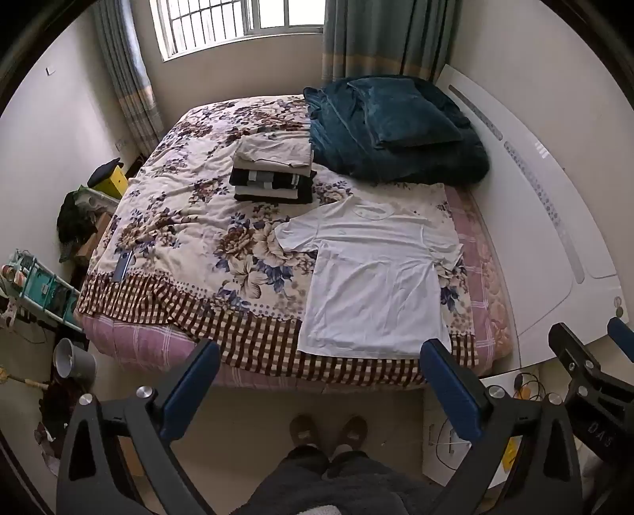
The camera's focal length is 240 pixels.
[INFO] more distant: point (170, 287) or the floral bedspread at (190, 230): the floral bedspread at (190, 230)
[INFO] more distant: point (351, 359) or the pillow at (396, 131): the pillow at (396, 131)
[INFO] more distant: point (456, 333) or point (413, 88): point (413, 88)
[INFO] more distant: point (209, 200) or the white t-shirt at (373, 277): point (209, 200)
